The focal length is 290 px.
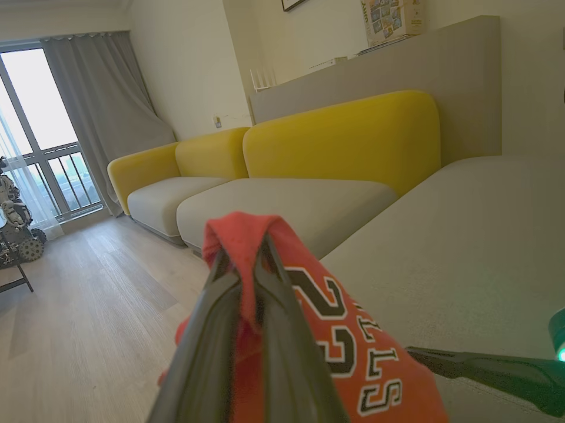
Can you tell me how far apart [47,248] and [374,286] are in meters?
3.309

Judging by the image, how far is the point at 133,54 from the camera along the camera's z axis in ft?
10.522

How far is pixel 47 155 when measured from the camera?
2921mm

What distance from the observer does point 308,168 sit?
5.148 feet

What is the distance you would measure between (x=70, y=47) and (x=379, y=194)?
355.4 centimetres

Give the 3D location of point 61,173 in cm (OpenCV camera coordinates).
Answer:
(-254.7, -44.4, 303.6)

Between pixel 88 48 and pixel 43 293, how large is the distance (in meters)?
2.679

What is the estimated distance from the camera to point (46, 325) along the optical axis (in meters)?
1.346

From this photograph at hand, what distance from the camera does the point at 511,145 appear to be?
131.4 centimetres

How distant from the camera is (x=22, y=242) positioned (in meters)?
2.360

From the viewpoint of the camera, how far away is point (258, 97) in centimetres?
210.0

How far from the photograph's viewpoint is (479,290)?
0.498 m

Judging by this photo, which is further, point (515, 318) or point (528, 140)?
point (528, 140)

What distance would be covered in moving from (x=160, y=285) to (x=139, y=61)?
306.5 cm

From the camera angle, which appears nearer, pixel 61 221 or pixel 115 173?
pixel 115 173

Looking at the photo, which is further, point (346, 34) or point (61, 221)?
point (61, 221)

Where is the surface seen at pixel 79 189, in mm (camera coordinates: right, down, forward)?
(-2418, -262, 3168)

